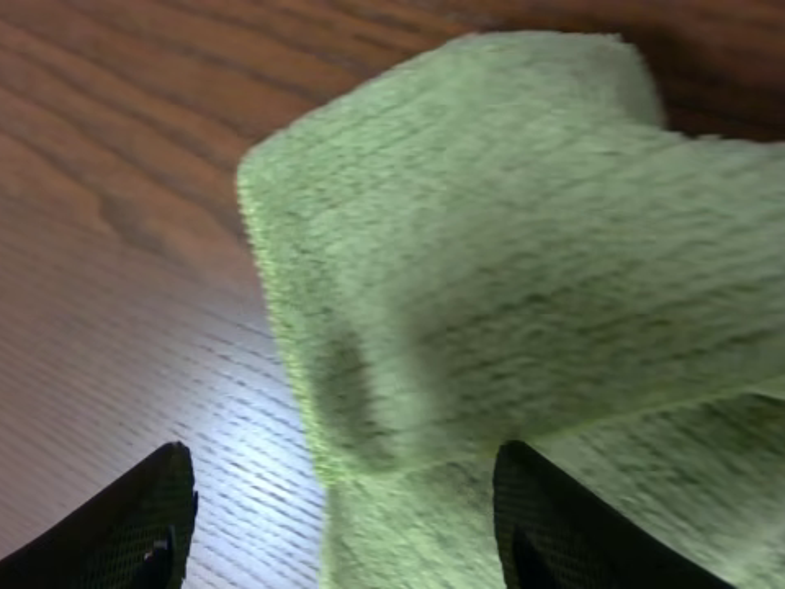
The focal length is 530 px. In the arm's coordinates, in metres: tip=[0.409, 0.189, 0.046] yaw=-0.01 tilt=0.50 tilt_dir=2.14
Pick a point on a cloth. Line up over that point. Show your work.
Cloth: at (565, 278)
Where the gripper would land: (362, 453)
Offset right in the picture ≈ 0.039 m
Offset up in the picture ≈ 0.037 m
Picture right, in the arm's axes = (cos(yaw), sin(yaw)) = (cos(-0.01), sin(-0.01)) = (1.000, -0.010)
Picture up, in the arm's axes = (-sin(yaw), cos(yaw)) = (0.010, 1.000)
Move = offset right × picture right + offset up × picture up = 0.039 × (1.000, -0.010) + 0.037 × (0.010, 1.000) = (0.039, 0.037) m
Target = tip + move = (0.409, 0.189) + (0.039, 0.037) = (0.448, 0.226) m
Length of the move = √(0.039² + 0.037²) = 0.054 m
Already lined up (within 0.02 m)? 0.054 ≥ 0.02, so no
